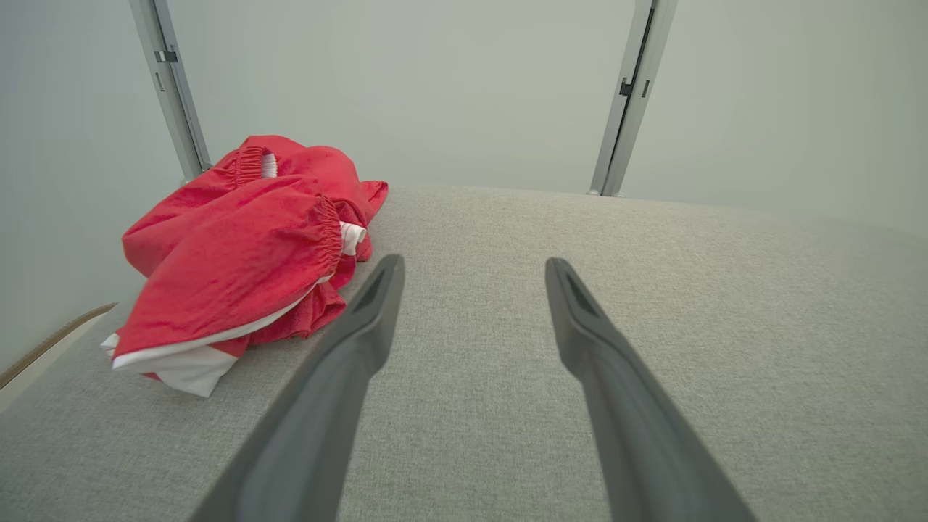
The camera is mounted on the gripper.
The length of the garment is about 20 centimetres.
